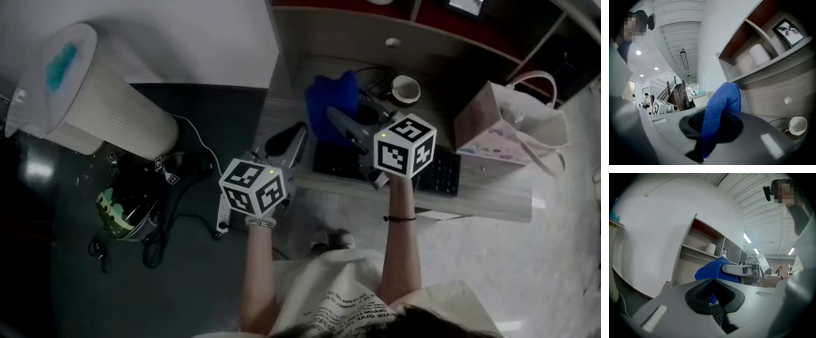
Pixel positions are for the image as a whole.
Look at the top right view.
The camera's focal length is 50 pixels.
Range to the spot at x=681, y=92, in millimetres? Around 2702 mm
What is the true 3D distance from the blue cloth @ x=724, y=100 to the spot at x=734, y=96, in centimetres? Around 2.7 cm
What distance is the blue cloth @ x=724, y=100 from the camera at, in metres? Around 0.078 m
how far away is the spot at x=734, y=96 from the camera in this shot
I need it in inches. Around 3.5 in
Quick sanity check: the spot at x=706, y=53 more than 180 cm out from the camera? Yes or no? No
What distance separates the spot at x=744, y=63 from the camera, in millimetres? Around 312 mm
